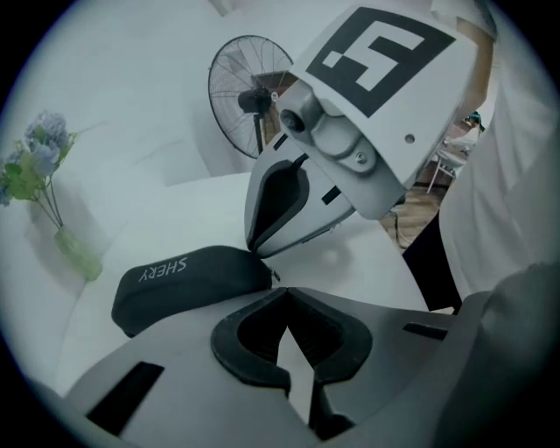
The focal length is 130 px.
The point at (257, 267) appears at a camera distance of 102 millimetres.
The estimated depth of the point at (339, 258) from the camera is 151 millimetres.
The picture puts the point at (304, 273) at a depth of 143 millimetres.
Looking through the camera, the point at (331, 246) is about 167 millimetres away.
